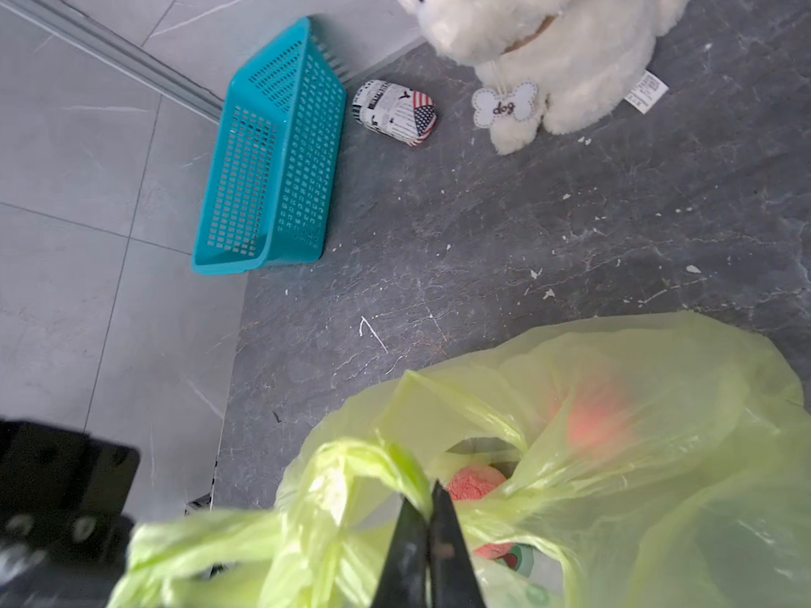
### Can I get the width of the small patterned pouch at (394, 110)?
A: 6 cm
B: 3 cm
A

